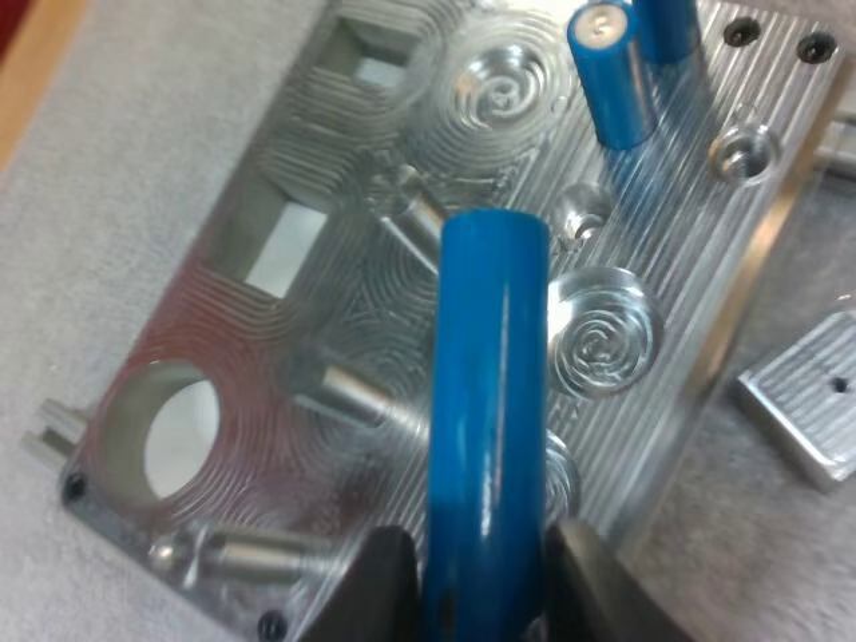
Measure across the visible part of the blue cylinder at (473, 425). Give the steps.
Real size ≈ 1.4 cm
Edge pixels: (431, 424), (545, 427)
Apparent size = sqrt((545 - 431)^2 + (427 - 424)^2) = 114 px
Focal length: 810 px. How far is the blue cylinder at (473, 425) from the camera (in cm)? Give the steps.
Distance = focal length * real size / apparent size = 810 * 1.4 / 114 = 9.9 cm
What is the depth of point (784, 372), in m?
0.243
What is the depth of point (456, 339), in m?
0.103
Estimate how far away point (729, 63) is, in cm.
24.3
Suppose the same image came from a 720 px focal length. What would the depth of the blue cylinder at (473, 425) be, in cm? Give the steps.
Distance = focal length * real size / apparent size = 720 * 1.4 / 114 = 8.8 cm
